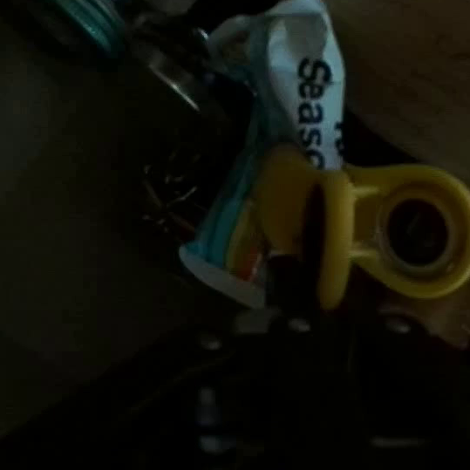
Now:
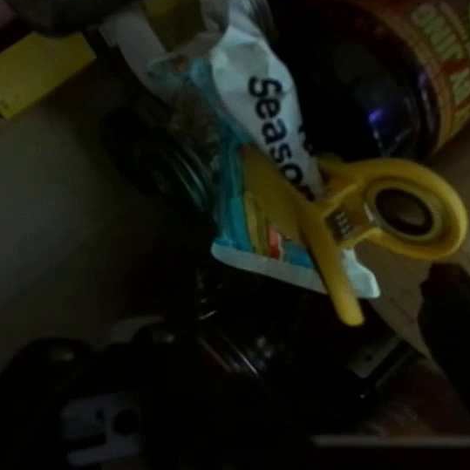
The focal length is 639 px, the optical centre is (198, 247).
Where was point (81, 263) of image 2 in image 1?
[46, 173]
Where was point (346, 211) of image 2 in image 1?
moved
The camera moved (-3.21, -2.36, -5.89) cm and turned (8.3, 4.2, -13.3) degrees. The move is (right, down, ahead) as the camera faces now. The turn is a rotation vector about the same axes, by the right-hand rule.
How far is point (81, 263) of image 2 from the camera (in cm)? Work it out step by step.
Match in image 1: (46, 173)
Lens distortion: small
Without the rotation = (46, 173) rotated by (-8.3, -4.2, 13.3) degrees = (8, 226)
Shift in x = 8 - 81 = -73 px
Pixels from centre = 8 - 198 = -190 px
Depth = (focal length · move right - pixels from centre · move ahead) / shift = (639 · (-3.21) - (-190) · (-5.89)) / (-73) = (-2051.19 - 1119.1) / (-73) = -3170.29 / (-73) = 43.4 cm
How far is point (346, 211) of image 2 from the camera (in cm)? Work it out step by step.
Match in image 1: it moved, so can't triangulate
Estimated depth ≈ 19.4 cm
